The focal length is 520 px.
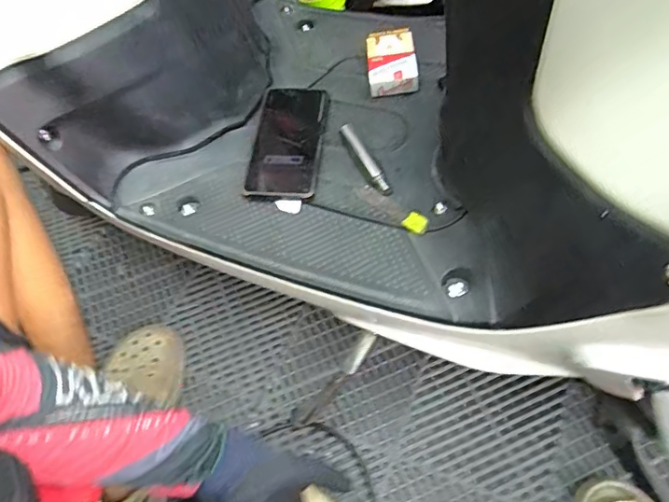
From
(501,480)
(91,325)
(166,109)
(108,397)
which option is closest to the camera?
(108,397)

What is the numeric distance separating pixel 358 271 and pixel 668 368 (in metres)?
0.27

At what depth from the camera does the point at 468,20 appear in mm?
409

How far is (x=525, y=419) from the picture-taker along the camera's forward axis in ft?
2.47

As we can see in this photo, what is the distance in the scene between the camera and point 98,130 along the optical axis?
1.824 feet

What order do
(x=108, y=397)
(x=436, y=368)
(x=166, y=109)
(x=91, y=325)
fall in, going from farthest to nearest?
1. (x=91, y=325)
2. (x=436, y=368)
3. (x=166, y=109)
4. (x=108, y=397)

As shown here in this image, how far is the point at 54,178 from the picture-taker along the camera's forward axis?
0.54 metres

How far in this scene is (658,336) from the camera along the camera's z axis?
381mm

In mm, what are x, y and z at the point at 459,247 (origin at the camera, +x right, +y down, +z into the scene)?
(120, -3, 499)

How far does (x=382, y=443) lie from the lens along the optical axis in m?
0.75

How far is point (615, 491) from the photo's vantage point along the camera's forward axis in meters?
0.64

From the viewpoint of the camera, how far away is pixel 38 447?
1.299 feet

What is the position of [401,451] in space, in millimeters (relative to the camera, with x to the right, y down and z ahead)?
(95, 283, 738)

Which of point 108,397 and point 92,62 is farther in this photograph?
point 92,62

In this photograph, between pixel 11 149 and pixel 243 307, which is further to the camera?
pixel 243 307

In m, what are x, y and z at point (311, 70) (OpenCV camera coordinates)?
(-0.032, -0.248, 0.717)

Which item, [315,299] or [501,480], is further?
[501,480]

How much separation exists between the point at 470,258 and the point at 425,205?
0.300 feet

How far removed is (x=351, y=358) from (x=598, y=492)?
1.175ft

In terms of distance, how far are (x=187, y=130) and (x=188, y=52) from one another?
88 millimetres

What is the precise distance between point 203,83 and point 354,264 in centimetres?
28.4

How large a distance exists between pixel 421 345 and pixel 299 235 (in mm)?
171

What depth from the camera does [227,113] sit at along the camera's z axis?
0.65 metres
